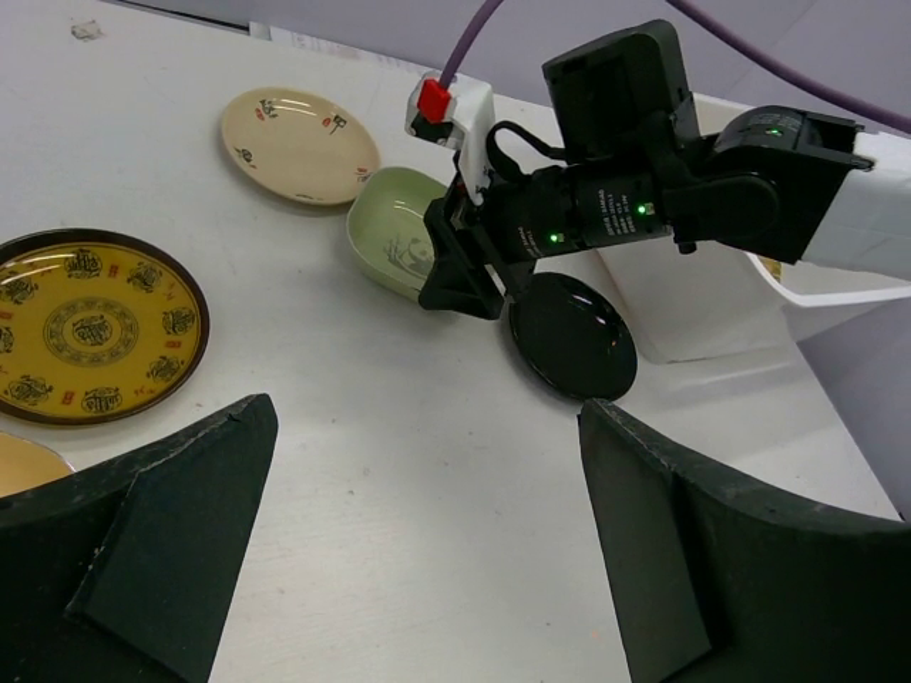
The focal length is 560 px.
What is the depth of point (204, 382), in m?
0.39
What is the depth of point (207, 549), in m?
0.11
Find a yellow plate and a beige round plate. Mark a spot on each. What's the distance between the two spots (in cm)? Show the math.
Yellow plate: at (103, 316), depth ≈ 38.3 cm
Beige round plate: at (292, 141), depth ≈ 54.4 cm
Offset across the image ≈ 20.0 cm
Depth offset = 54.4 − 38.3 = 16.1 cm
Distance = √(offset across the image² + depth offset²) = √(20.0² + 16.1²) = 25.7 cm
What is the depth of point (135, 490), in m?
0.09
